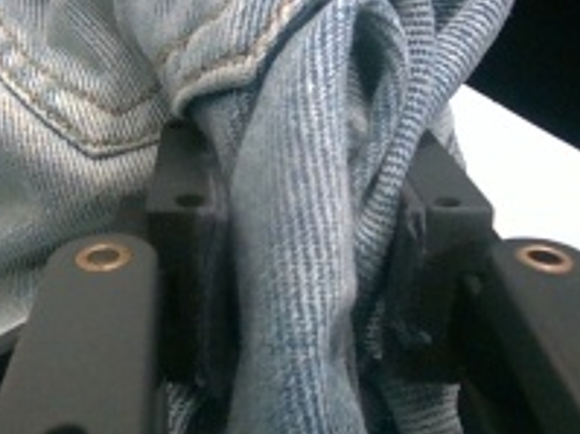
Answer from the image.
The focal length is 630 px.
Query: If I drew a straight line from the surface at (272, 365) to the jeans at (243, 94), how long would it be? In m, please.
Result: 0.037 m
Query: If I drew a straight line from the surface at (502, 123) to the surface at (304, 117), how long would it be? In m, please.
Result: 0.512 m
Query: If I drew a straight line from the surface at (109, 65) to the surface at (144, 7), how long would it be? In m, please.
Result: 0.014 m
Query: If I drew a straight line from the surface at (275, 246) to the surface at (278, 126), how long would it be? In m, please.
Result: 0.016 m
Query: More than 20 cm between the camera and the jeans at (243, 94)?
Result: no
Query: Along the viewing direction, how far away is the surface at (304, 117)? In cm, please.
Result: 8.3 cm
